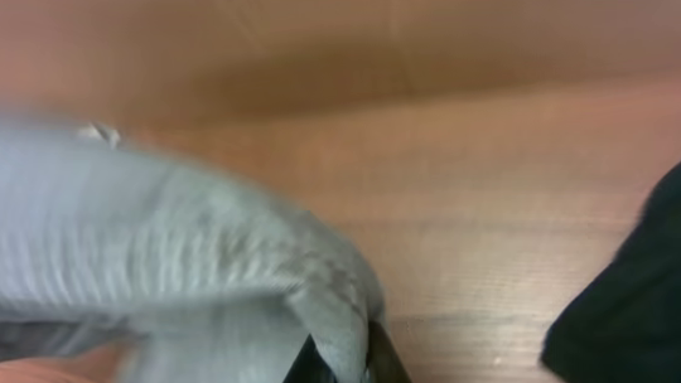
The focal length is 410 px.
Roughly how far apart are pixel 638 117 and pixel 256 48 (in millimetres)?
411

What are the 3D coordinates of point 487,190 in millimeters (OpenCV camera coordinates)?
(160, -1, 443)

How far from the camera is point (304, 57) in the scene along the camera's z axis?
0.46 meters

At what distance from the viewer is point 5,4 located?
42.2cm

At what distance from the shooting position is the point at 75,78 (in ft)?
1.79

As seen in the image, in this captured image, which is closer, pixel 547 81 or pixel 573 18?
pixel 573 18

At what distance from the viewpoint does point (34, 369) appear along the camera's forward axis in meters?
0.57

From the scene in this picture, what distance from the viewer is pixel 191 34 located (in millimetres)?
438

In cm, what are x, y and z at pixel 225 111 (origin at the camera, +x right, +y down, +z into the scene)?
(-16.5, -11.5, 58.9)

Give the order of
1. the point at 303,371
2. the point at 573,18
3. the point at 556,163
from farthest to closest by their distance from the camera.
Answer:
the point at 556,163 > the point at 573,18 > the point at 303,371

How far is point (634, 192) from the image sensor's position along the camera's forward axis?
15.34 inches

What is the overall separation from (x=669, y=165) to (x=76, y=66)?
2.226ft

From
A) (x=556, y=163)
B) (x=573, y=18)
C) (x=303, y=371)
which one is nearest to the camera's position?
(x=303, y=371)

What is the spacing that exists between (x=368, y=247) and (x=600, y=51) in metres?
0.31

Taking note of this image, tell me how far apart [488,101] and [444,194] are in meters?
0.13

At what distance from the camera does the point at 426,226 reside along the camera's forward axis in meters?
0.45

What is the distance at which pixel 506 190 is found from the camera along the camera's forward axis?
435mm

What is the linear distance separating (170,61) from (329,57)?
7.63 inches

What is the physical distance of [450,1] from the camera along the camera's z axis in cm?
36.2

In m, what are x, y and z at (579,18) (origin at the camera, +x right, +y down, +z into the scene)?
(0.215, -0.156, 0.362)

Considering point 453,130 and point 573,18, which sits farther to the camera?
point 453,130

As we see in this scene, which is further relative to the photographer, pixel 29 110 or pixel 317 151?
pixel 29 110

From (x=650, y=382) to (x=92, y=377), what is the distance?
0.61m
